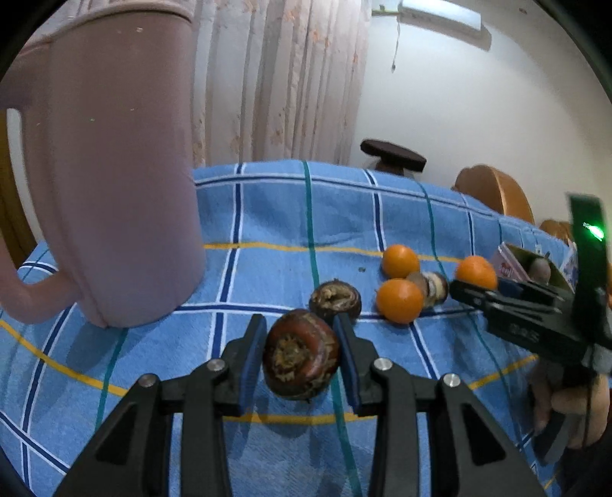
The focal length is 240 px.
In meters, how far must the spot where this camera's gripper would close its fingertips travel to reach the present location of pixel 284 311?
0.043

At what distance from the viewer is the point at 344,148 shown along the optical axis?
2.147 m

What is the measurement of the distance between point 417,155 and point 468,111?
2.753ft

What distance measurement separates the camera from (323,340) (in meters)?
0.094

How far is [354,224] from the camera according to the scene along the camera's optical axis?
0.246 m

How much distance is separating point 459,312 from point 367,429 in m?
0.154

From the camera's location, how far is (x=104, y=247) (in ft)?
0.334

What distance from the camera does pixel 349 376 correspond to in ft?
0.250

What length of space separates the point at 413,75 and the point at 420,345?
2.588m

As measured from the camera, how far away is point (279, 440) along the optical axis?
0.100 meters

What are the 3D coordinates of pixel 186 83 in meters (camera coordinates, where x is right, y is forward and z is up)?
(-0.073, 0.105, 0.115)

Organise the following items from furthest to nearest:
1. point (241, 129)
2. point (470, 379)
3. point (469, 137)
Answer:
point (469, 137), point (241, 129), point (470, 379)

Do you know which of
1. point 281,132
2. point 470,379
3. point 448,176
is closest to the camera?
point 470,379

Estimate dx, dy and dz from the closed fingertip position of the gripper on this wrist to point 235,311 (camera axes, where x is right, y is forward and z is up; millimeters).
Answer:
(-47, 34, -2)

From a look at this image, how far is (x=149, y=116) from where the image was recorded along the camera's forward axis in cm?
8.8

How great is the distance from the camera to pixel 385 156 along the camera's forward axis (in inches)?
66.97

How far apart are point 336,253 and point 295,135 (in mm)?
1317

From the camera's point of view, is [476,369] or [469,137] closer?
[476,369]

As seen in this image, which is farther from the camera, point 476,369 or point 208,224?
point 208,224

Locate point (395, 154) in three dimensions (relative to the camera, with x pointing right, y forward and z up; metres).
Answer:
(0.785, 1.653, 0.875)

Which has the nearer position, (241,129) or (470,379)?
(470,379)

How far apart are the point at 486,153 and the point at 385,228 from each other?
252.5cm

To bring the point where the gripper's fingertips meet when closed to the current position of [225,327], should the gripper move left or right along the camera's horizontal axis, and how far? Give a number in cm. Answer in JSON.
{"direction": "left", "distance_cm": 5.2}

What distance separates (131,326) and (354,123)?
2531 mm

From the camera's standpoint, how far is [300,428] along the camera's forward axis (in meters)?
0.108

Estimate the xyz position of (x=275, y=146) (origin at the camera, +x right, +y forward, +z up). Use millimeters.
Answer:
(-127, 1147, 615)

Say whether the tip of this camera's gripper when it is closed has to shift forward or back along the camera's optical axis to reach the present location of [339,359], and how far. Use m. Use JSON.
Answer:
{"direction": "back", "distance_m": 0.037}
